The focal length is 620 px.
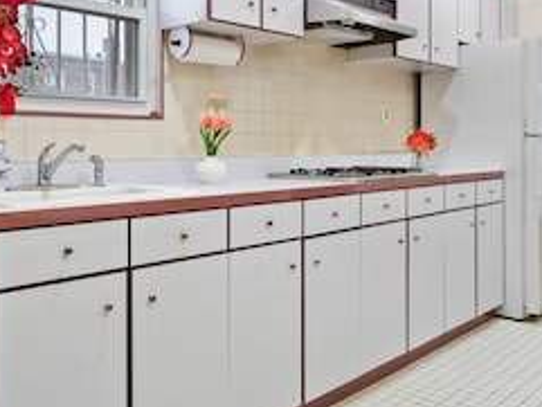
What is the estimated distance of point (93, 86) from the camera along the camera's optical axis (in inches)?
97.8

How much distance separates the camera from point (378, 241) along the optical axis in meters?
2.92

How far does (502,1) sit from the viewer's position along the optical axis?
14.8 feet

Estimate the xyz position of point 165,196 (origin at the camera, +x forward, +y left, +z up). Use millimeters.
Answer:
(1981, 335, 30)

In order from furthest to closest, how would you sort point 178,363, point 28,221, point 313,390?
point 313,390 → point 178,363 → point 28,221

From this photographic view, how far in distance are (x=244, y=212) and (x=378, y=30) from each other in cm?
146

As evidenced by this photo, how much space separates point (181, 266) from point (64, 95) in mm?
858

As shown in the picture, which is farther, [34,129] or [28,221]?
[34,129]

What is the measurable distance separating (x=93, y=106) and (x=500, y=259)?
2754mm

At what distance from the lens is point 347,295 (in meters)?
2.76

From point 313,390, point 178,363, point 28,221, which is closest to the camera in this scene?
point 28,221

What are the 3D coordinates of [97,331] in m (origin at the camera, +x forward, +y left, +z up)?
(1.82, 0.49, -0.35)

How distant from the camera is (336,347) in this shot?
2718mm

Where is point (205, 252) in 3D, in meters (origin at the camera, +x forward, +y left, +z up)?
(2.10, 0.22, -0.15)

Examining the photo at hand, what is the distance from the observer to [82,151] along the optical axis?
7.71ft

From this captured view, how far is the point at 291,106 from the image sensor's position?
3321mm

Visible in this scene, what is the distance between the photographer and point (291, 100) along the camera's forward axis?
3319mm

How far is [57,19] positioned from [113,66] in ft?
0.99

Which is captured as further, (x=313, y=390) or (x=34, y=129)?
(x=313, y=390)

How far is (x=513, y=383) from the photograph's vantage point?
3006mm

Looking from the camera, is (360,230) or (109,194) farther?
(360,230)

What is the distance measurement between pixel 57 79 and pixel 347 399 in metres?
1.82

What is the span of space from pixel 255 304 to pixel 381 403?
875mm
